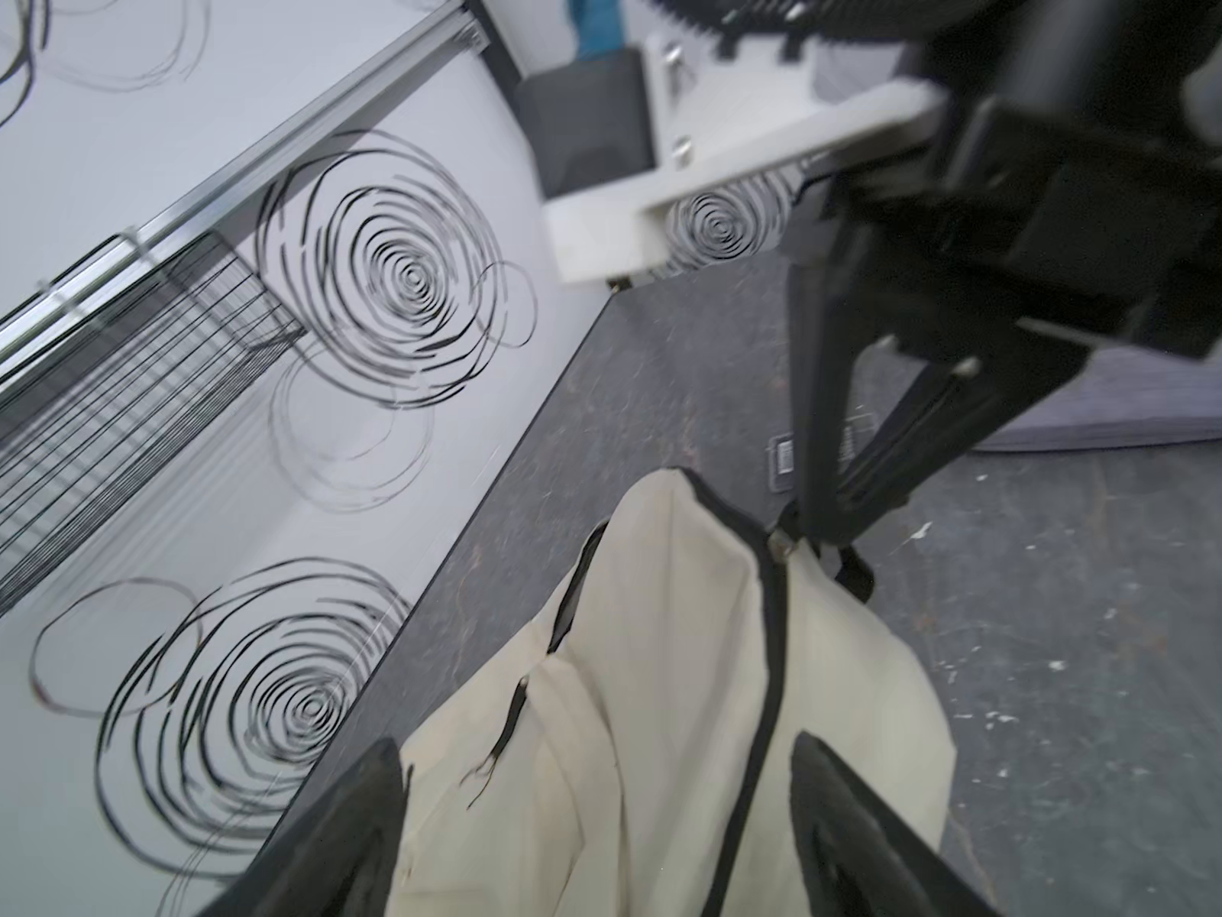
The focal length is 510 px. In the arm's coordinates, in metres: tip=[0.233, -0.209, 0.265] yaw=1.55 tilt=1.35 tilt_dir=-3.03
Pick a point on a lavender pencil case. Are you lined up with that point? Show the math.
Lavender pencil case: at (1141, 398)
Going straight down, the gripper lands: below the picture
Gap right in the picture ~ 0.237 m
Gap up in the picture ~ 0.211 m
Picture right, in the arm's axes = (cos(yaw), sin(yaw)) = (cos(1.55), sin(1.55)) = (0.021, 1.000)
Picture up, in the arm's axes = (-sin(yaw), cos(yaw)) = (-1.000, 0.021)
Move = gap right * picture right + gap up * picture up = 0.237 * (0.021, 1.000) + 0.211 * (-1.000, 0.021) = (-0.206, 0.241) m
Target = tip + move = (0.233, -0.209) + (-0.206, 0.241) = (0.027, 0.032) m
Length of the move = sqrt((-0.206)**2 + 0.241**2) = 0.317 m
Lined up (within 0.02 m)? 0.317 >= 0.02, so no
